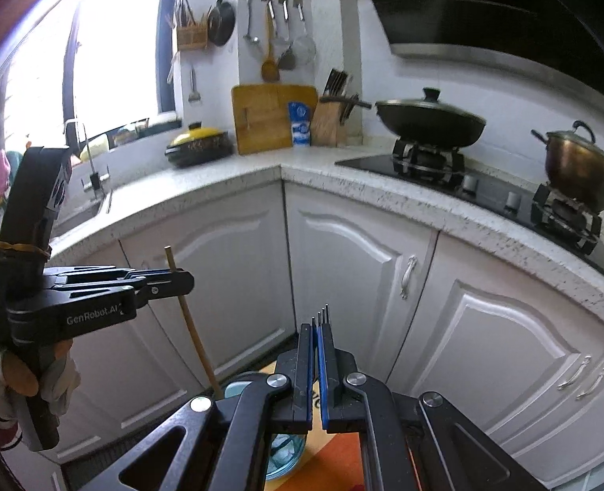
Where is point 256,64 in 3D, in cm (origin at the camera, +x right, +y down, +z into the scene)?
(-17.8, -70.7, 74.4)

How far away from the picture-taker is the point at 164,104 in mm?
850

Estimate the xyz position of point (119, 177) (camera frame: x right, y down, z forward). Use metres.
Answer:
(-0.748, -0.302, 0.772)

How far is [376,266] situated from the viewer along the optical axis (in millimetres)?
539

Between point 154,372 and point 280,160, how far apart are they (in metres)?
0.761

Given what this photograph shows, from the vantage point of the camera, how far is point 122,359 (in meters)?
0.501

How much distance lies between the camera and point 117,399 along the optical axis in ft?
1.647

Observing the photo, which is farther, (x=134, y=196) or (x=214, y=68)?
(x=214, y=68)

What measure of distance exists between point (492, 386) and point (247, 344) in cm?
81.2

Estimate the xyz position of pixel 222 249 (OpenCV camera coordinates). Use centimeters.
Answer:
(-21.5, 0.8, 64.1)

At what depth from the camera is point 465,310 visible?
38.6 centimetres

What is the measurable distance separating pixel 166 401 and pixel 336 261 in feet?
2.532

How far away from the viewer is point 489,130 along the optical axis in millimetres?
602

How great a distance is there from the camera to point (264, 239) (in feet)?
2.395

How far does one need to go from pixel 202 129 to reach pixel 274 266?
0.585 meters

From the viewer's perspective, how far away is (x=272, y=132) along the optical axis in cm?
88.1

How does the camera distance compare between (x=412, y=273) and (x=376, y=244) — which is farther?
(x=376, y=244)

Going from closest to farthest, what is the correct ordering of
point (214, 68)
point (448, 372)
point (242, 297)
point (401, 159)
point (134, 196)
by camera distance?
1. point (448, 372)
2. point (134, 196)
3. point (401, 159)
4. point (242, 297)
5. point (214, 68)

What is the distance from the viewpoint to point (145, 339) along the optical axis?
21.40 inches

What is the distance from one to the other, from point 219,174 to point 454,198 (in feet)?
1.805

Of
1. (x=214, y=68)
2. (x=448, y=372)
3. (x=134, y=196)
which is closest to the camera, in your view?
(x=448, y=372)

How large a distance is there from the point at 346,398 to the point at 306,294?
77.3 cm

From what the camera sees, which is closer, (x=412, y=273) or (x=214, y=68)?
(x=412, y=273)
